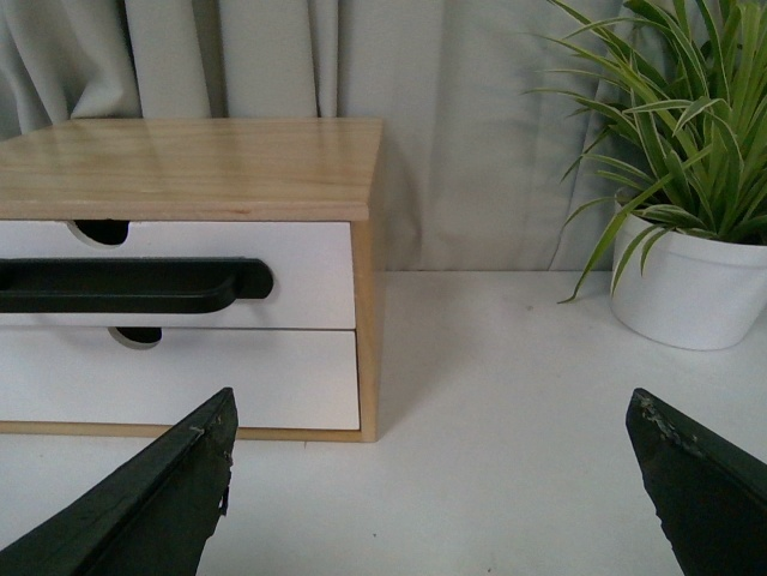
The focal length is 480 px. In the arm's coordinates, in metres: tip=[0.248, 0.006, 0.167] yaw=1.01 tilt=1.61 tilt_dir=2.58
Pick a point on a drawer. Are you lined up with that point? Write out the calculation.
Drawer: at (312, 282)
Where the gripper would land, going straight down: below the image
Gap right in the image ≈ -0.057 m
Gap up in the image ≈ 0.199 m
Image right, in the arm's axes = (cos(yaw), sin(yaw)) = (cos(1.01), sin(1.01)) = (0.532, 0.847)
Image up, in the arm's axes = (-sin(yaw), cos(yaw)) = (-0.847, 0.532)
Move = gap right × image right + gap up × image up = -0.057 × (0.532, 0.847) + 0.199 × (-0.847, 0.532) = (-0.199, 0.058) m
Goal = tip + move = (0.248, 0.006) + (-0.199, 0.058) = (0.049, 0.064) m
Distance to move = √((-0.199)² + 0.058²) = 0.207 m
Lined up (within 0.02 m)? 0.207 ≥ 0.02, so no
